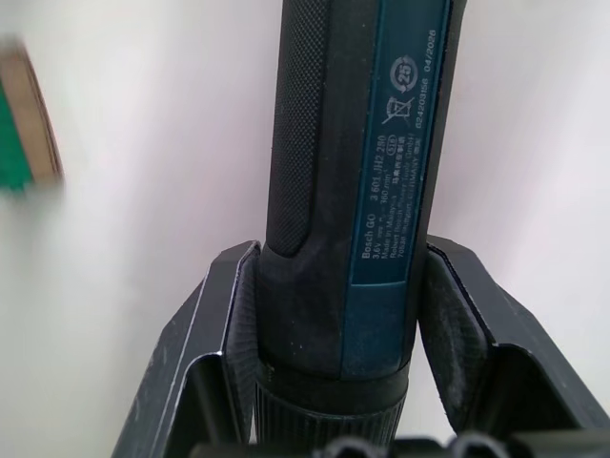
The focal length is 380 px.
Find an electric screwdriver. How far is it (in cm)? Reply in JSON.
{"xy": [365, 71], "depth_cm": 6.2}
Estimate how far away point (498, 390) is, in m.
0.062
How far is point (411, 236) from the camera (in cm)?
7.0
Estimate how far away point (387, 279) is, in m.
0.071
